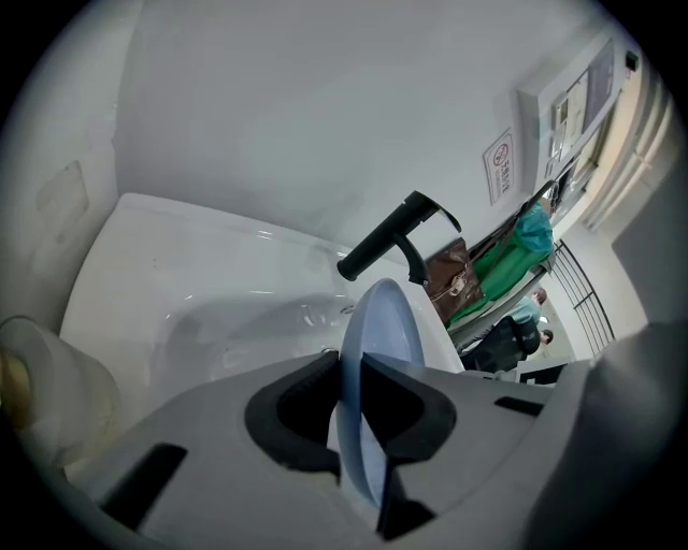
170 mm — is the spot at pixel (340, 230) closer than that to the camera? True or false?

False

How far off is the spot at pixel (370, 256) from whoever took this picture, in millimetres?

Its depth is about 259 mm.

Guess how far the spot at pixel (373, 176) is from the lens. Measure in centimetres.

It's about 25.6 cm away.

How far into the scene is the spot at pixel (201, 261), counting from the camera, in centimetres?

The spot at pixel (201, 261) sits about 14.6 cm away.

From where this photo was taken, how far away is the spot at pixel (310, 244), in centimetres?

About 27.3 cm.

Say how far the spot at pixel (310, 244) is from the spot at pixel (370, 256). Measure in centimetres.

It comes to 10.4 cm.

